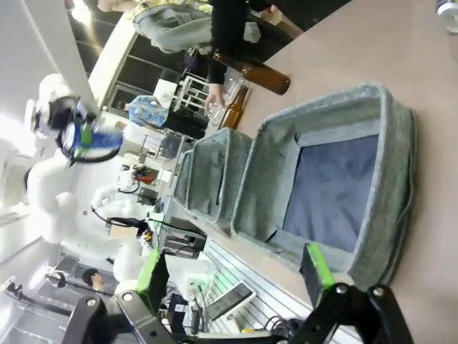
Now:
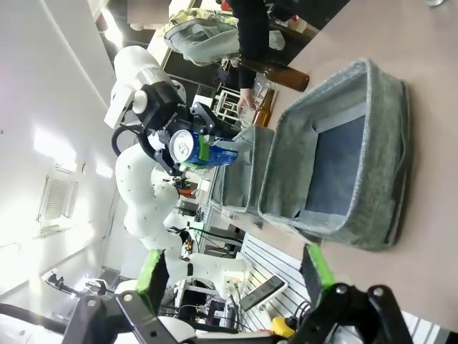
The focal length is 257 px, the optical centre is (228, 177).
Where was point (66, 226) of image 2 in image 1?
[24, 213]
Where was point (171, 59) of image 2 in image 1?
[137, 42]
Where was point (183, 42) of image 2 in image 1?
[153, 27]
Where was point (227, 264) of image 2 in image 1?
[190, 265]
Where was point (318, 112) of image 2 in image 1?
[302, 125]
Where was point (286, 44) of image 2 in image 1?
[262, 38]
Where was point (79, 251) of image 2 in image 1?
[37, 239]
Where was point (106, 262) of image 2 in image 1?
[65, 249]
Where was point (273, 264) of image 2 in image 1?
[239, 270]
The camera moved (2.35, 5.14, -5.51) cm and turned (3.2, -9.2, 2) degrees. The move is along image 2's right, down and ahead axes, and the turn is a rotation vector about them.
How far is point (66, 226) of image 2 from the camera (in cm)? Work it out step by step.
Same point in image 1: (24, 213)
Lens distortion: too large to triangulate
Depth ≈ 324.2 cm
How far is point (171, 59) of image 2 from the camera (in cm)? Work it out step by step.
Same point in image 1: (137, 42)
Lens distortion: too large to triangulate
Depth ≈ 554.0 cm
